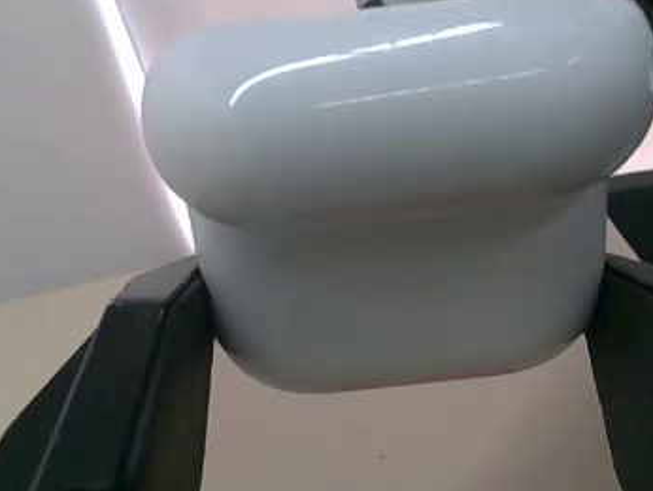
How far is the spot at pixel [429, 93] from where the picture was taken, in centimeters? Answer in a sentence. Relative to the camera, the spot at pixel [429, 93] sits at a depth of 6.9 centimeters.
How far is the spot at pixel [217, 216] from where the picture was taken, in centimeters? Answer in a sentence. Relative to the camera, the spot at pixel [217, 216] sits at a depth of 7.8 centimeters.
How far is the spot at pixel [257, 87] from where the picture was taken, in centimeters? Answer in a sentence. Relative to the camera, the spot at pixel [257, 87] sits at a depth of 7.0 centimeters.
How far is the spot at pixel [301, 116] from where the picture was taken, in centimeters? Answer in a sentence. Relative to the camera, the spot at pixel [301, 116] sits at a depth of 7.0 centimeters.
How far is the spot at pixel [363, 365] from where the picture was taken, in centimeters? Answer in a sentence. Relative to the camera, the spot at pixel [363, 365] sits at a depth of 9.4 centimeters.
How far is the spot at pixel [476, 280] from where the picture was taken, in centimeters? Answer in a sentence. Relative to the camera, the spot at pixel [476, 280] sits at a depth of 8.7 centimeters.
